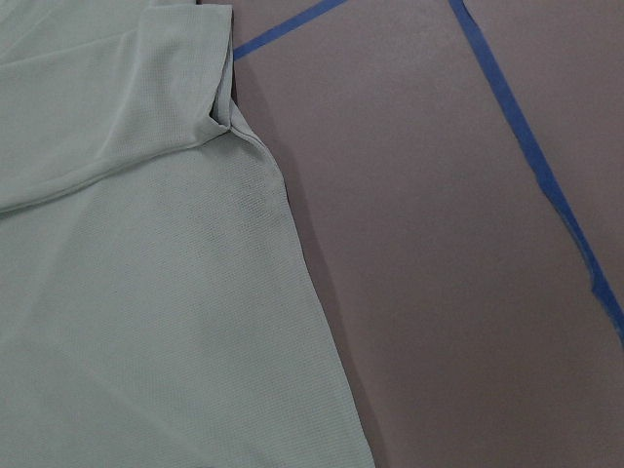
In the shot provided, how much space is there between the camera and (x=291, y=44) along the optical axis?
1.137 feet

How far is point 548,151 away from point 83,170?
1.152 feet

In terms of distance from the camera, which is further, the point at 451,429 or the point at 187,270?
the point at 187,270

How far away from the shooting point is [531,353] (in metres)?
0.261

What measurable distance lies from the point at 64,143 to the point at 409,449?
1.206 feet

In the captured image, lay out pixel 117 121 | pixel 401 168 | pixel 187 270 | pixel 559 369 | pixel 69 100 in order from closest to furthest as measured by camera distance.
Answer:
1. pixel 559 369
2. pixel 401 168
3. pixel 187 270
4. pixel 117 121
5. pixel 69 100

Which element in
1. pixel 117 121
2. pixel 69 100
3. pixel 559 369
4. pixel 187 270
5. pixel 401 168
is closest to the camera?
pixel 559 369

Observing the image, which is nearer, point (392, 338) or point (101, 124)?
point (392, 338)

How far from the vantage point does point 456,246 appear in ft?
0.930

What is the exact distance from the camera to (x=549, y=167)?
274mm

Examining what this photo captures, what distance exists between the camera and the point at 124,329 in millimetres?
345

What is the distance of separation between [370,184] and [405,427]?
156mm

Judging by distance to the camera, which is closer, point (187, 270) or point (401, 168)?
point (401, 168)

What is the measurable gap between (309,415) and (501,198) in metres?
0.184

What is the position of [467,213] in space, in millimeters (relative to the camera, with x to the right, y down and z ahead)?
(97, -12, 285)

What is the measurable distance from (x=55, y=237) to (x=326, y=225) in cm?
23.8

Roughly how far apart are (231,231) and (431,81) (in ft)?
0.577

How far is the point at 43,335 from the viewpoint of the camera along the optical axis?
0.368m

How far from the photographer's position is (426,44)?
312 millimetres

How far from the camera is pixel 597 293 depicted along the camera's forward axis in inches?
10.06

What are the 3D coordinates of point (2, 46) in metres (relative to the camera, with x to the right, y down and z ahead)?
(-0.311, -0.187, 0.448)

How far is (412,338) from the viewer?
0.927ft

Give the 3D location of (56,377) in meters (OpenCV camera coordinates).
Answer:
(-0.204, 0.115, 0.357)
